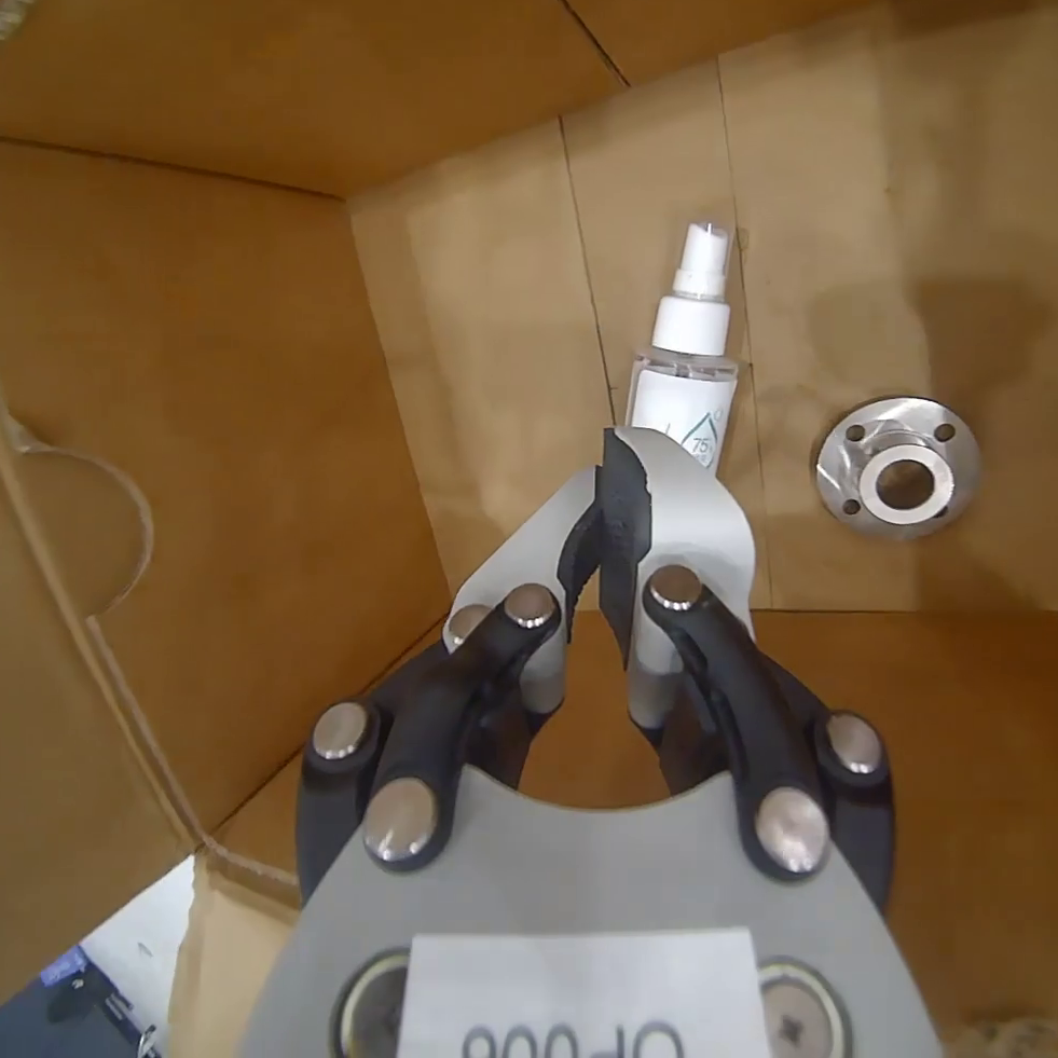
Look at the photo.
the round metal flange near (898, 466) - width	2.3 in.
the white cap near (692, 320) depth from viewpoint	6.9 in.
